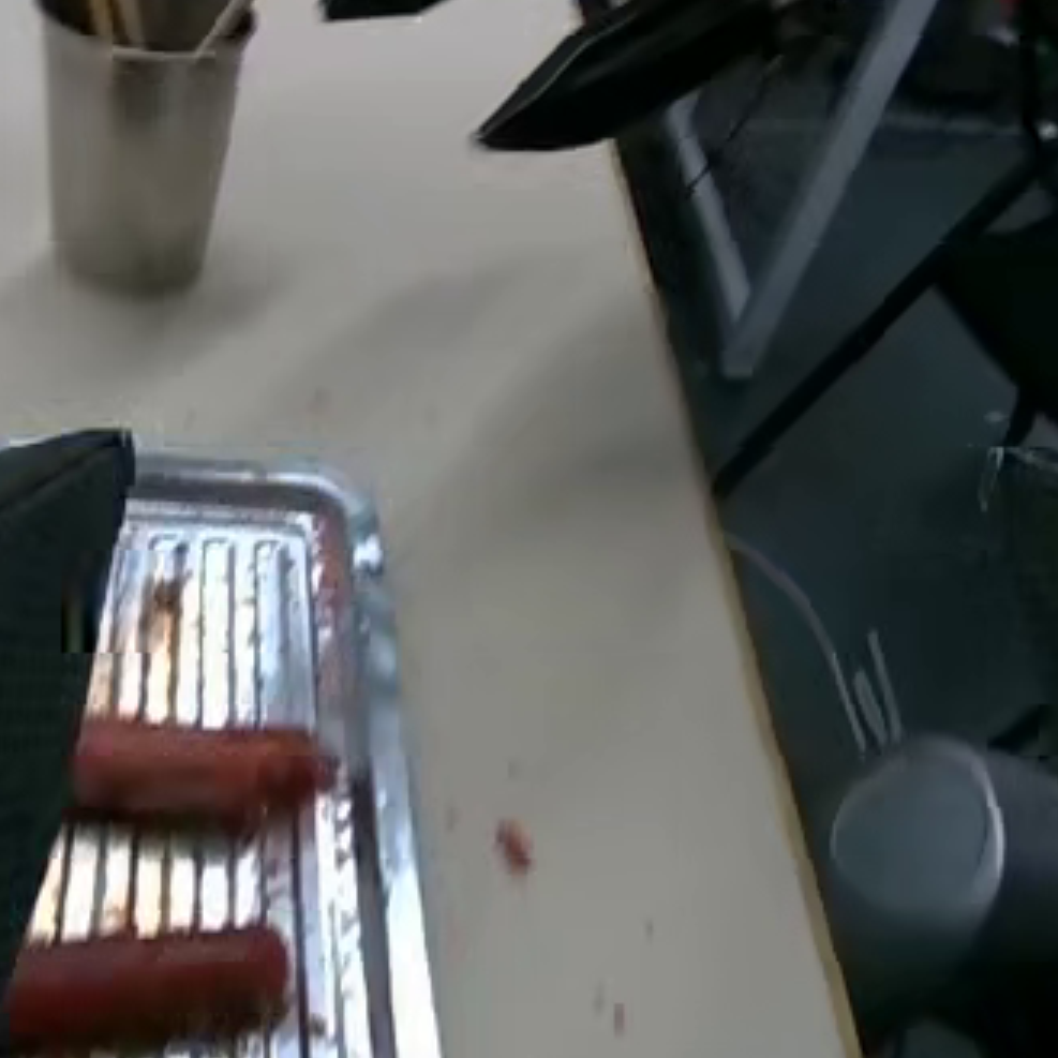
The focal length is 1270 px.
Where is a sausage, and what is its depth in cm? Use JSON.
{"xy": [110, 992], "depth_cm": 21.3}
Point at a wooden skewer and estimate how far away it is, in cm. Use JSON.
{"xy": [233, 24], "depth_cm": 37.0}
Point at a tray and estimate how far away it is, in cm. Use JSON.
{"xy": [249, 612], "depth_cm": 29.0}
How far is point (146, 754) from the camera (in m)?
0.247
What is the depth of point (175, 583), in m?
0.292
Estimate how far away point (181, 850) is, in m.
0.242
